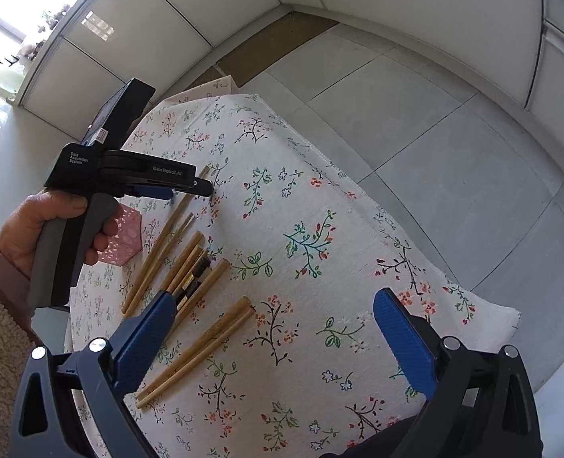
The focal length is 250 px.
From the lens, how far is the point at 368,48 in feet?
1.88

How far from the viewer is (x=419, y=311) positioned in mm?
138

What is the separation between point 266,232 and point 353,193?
0.307 ft

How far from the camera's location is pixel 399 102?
476 mm

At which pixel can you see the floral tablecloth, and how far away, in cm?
(319, 200), 19.9 cm

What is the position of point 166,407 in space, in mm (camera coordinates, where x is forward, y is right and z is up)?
(205, -131, -207)

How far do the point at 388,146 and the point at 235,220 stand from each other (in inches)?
15.30

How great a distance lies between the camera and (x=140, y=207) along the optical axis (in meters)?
0.34

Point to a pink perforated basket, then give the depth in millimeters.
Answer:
[130, 240], 295 millimeters

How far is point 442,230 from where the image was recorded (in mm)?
368

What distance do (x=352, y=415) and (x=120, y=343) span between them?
156mm

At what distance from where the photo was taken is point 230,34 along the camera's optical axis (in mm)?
866

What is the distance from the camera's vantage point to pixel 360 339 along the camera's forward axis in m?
0.15

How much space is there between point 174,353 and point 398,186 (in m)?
0.45

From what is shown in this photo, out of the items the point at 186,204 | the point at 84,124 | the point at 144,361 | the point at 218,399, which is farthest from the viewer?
the point at 84,124

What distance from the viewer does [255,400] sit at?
16.8 cm

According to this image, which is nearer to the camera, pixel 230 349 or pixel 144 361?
pixel 144 361

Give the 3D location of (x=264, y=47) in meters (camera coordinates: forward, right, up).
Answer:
(0.826, -0.068, 0.758)

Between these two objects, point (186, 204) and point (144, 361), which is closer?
point (144, 361)
